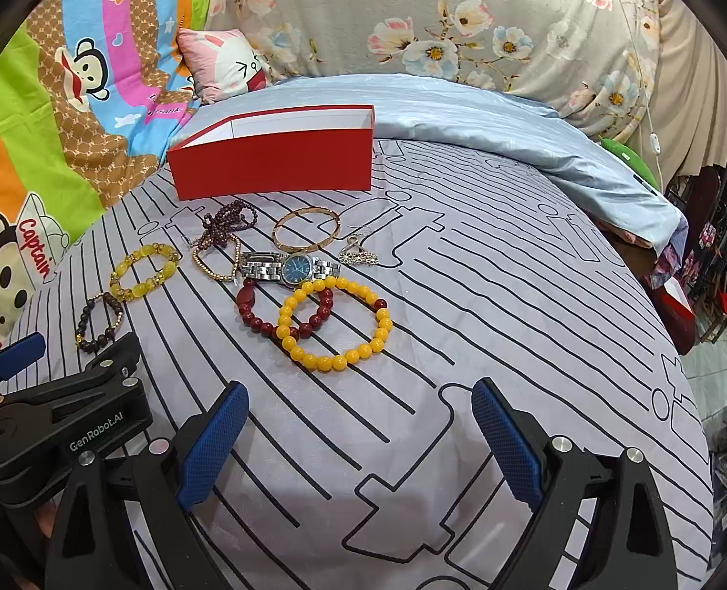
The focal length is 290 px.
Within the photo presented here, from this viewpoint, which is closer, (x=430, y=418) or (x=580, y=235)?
(x=430, y=418)

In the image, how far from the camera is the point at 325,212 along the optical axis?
0.254 metres

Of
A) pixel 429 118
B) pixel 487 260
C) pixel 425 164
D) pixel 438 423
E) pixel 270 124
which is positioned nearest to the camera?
pixel 438 423

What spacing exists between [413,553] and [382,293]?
14.7 centimetres

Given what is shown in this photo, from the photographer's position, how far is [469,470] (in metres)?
0.109

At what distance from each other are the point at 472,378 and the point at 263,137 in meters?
0.267

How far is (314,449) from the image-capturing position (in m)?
0.117

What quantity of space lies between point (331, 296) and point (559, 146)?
24.87 inches

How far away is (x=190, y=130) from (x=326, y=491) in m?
0.630

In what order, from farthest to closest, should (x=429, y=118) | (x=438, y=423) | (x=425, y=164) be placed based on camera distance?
(x=429, y=118) > (x=425, y=164) > (x=438, y=423)

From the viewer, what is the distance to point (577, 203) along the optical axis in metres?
0.428

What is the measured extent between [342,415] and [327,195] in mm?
216

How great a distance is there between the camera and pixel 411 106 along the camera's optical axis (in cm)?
53.5

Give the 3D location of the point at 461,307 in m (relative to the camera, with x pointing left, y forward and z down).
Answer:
(-0.061, 0.178, 0.007)

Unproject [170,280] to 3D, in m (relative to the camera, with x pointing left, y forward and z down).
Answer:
(0.150, 0.195, -0.012)

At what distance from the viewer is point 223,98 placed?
76.6 cm

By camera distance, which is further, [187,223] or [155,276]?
[187,223]

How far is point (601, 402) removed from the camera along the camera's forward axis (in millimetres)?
125

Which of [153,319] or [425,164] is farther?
[425,164]

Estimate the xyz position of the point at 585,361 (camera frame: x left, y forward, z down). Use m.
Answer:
(-0.140, 0.145, 0.041)

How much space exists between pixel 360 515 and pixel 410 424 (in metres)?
0.049

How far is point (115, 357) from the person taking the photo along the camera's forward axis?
0.106m

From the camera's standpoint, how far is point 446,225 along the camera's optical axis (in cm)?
24.5
